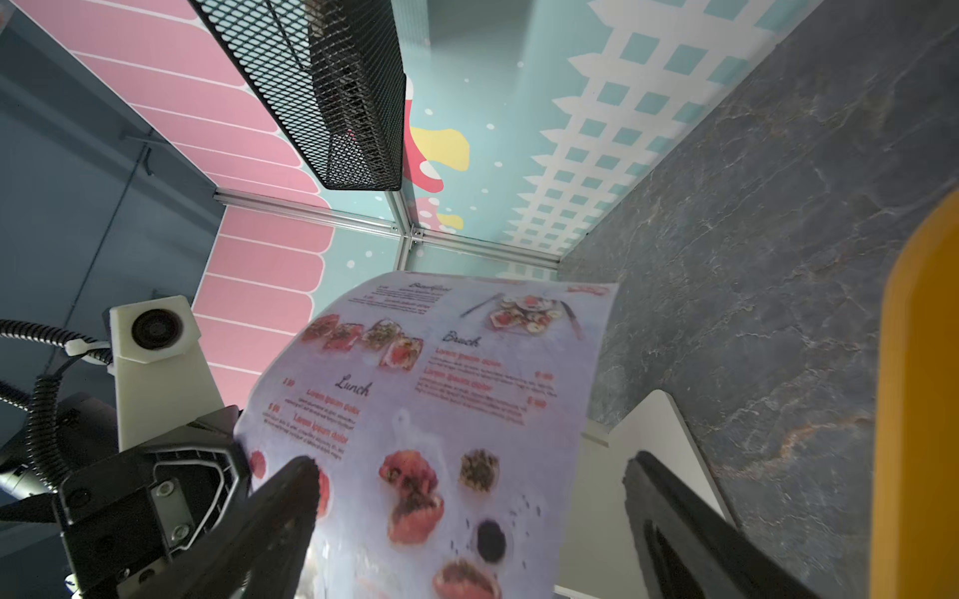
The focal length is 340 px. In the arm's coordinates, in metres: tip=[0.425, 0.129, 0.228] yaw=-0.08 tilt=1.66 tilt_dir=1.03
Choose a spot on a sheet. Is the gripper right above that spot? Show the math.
Sheet: at (457, 388)
Spot straight below the gripper: (477, 482)
Gap right in the image ≈ 0.018 m, after correcting for the viewing angle (in raw pixels, the point is left of the landing spot)
Gap up in the image ≈ 0.020 m
Image right, in the arm's axes = (cos(yaw), sin(yaw)) = (cos(-0.08), sin(-0.08)) = (0.997, -0.080)
Image up, in the arm's axes = (-sin(yaw), cos(yaw)) = (0.080, 0.997)
Move = gap right × image right + gap up × image up = 0.018 × (0.997, -0.080) + 0.020 × (0.080, 0.997) = (0.020, 0.018) m
Target = tip + move = (0.425, 0.129) + (0.020, 0.018) = (0.445, 0.147) m
Distance to move = √(0.020² + 0.018²) = 0.027 m
Lined up (within 0.02 m)? 0.027 ≥ 0.02, so no
